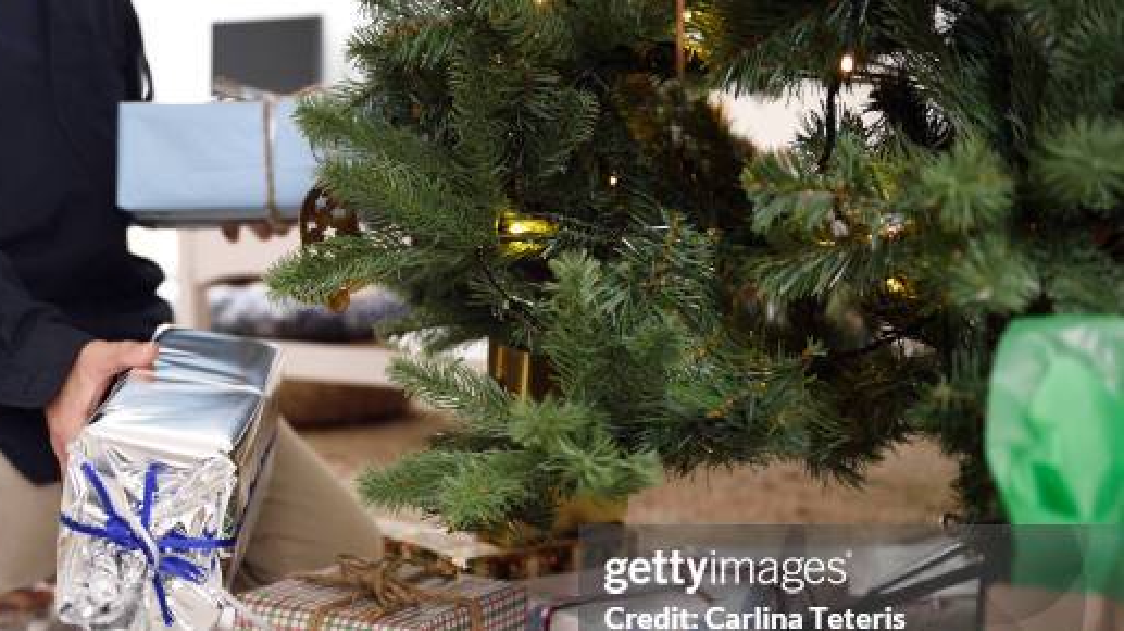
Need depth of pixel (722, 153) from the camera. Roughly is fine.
193 cm
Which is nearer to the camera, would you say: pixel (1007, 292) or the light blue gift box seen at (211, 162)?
pixel (1007, 292)
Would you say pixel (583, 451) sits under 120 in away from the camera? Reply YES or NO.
YES
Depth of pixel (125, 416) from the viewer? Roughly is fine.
186 cm
